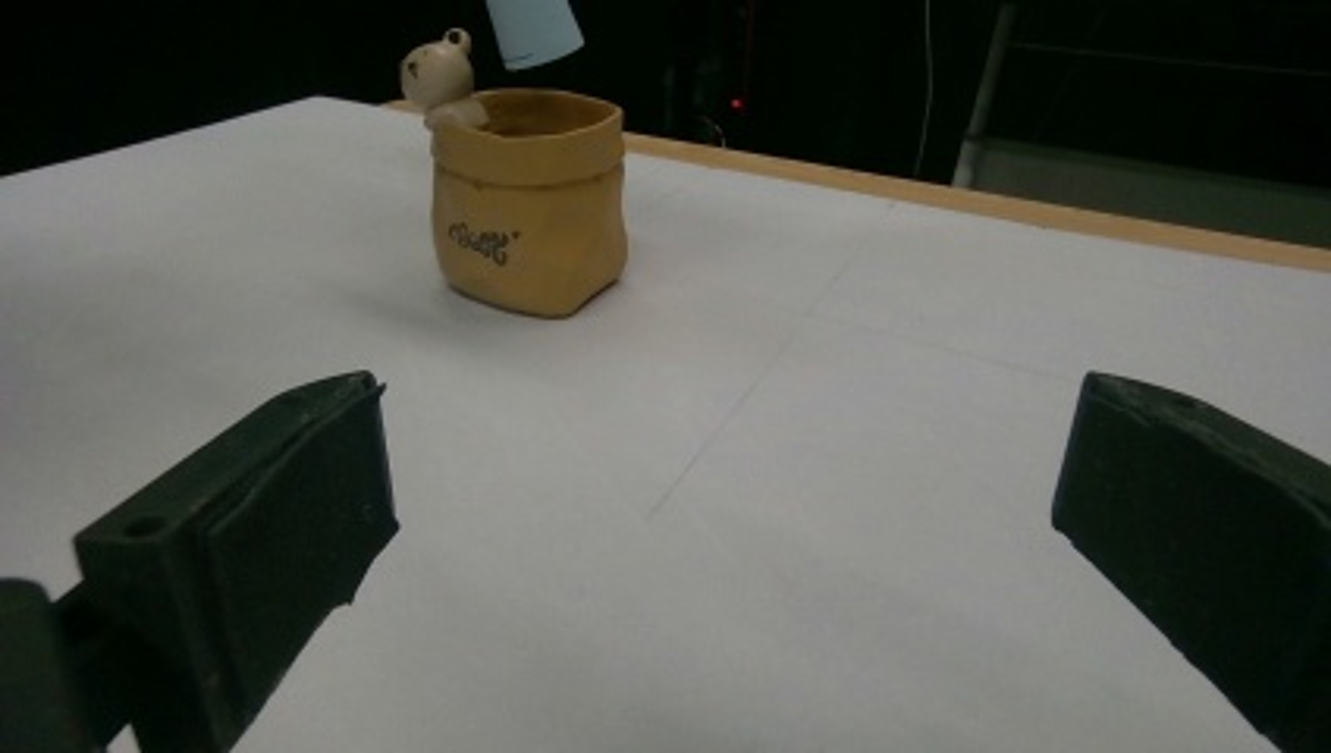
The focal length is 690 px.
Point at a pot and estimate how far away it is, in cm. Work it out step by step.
Location: (528, 205)
Edge pixels: (434, 202), (619, 202)
Size in pixels = 619 - 434 = 185 px
Real size ≈ 7.5 cm
Depth = focal length × real size / size in pixels = 690 × 7.5 / 185 = 28.0 cm
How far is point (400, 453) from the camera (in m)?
0.22
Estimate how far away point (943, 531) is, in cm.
19.2
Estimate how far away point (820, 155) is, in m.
1.73
